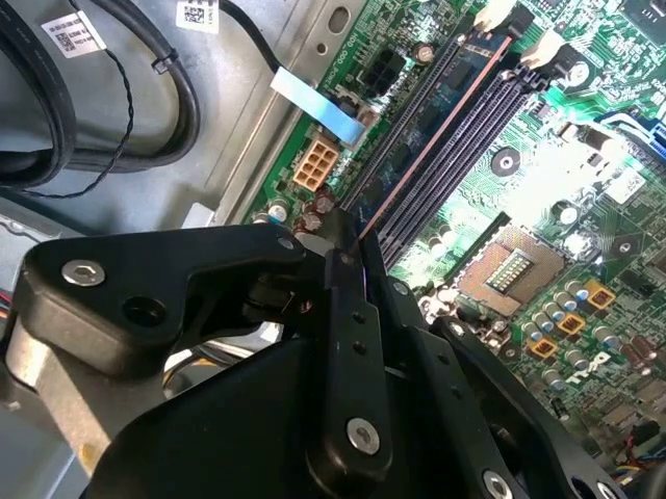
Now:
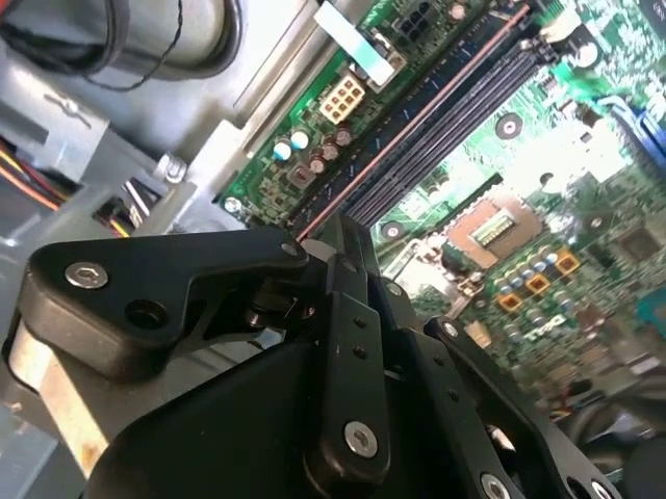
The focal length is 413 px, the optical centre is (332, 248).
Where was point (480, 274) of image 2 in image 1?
[503, 323]
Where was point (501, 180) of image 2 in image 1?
[508, 219]
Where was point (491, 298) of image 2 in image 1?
[521, 346]
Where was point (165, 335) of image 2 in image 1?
on the gripper
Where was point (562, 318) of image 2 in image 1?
[606, 355]
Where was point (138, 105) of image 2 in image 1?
[106, 202]
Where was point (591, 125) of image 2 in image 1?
[598, 146]
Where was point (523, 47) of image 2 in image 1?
[505, 78]
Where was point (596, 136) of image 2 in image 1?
[606, 157]
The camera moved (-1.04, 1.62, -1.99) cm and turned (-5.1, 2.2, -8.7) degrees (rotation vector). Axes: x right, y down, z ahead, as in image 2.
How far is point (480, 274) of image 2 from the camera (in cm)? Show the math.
In image 1: (503, 323)
Lens distortion: small
With the camera's turn undone = (503, 323) rotated by (5.1, -2.2, 8.7) degrees = (472, 308)
Disparity in y = 308 − 274 = 34 px
Pixels from centre = 308 − 248 = 60 px
Depth = (focal length × move down − pixels from centre × move ahead) / disparity = (413 × 1.62 − 60 × (-1.99)) / 34 = (669.06 − (-119.4)) / 34 = 788.46 / 34 = 23.2 cm
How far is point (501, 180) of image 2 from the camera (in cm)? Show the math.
In image 1: (508, 219)
Lens distortion: small
With the camera's turn undone = (508, 219) rotated by (5.1, -2.2, 8.7) degrees = (496, 208)
Disparity in y = 208 − 180 = 28 px
Pixels from centre = 208 − 248 = -40 px
Depth = (focal length × move down − pixels from centre × move ahead) / disparity = (413 × 1.62 − (-40) × (-1.99)) / 28 = (669.06 − 79.6) / 28 = 589.46 / 28 = 21.1 cm
